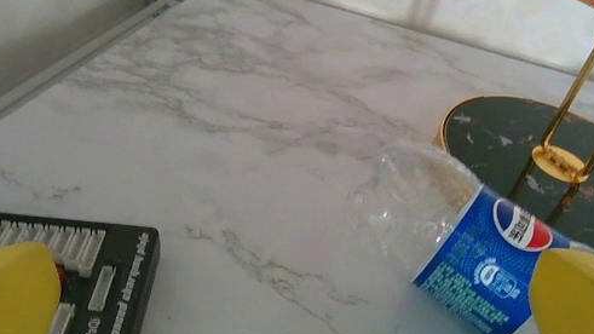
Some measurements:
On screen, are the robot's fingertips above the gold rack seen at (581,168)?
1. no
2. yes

1

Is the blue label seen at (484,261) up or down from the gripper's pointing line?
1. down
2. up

1

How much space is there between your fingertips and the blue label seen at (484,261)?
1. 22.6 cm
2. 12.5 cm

2

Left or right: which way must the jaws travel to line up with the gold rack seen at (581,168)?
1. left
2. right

2

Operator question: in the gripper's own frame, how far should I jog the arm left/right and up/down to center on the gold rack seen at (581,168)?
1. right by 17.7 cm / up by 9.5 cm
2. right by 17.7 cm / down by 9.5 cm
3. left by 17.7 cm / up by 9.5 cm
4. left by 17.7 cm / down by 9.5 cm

2

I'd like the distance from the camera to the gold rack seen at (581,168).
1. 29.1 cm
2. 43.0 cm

1

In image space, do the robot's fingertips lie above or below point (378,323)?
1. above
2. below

1

